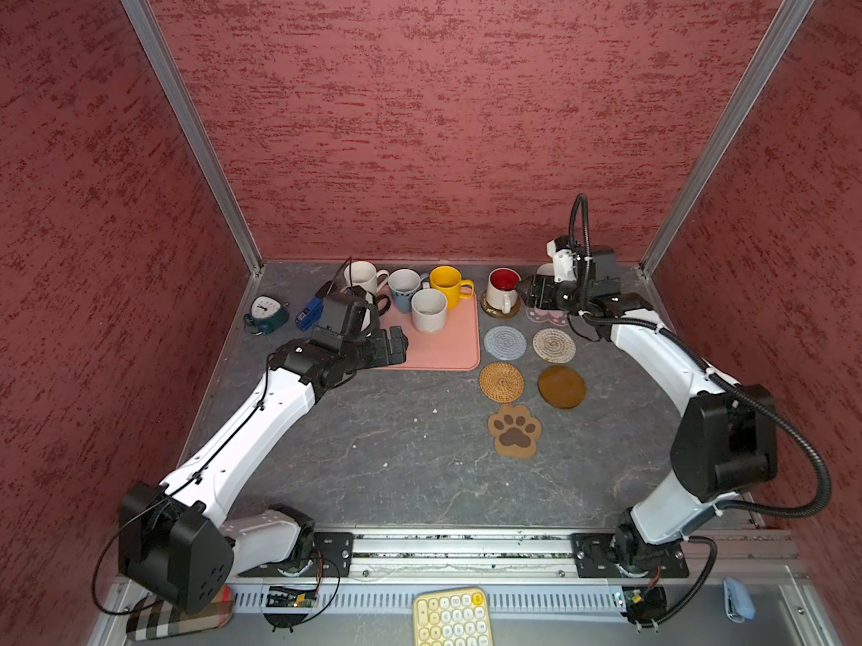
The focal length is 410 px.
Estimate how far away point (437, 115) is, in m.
0.908
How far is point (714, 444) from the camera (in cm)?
46.3
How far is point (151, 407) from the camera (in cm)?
82.8
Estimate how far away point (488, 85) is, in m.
0.860
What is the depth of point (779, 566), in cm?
75.3
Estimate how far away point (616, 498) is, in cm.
82.7
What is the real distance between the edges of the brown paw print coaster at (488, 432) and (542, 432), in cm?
12.1
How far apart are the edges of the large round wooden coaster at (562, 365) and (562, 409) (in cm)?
10.7
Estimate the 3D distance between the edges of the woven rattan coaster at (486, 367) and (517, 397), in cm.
10.1
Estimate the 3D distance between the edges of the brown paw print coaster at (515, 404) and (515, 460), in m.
0.122
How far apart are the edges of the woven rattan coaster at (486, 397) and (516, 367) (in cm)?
10.6
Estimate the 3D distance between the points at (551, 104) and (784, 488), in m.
0.897
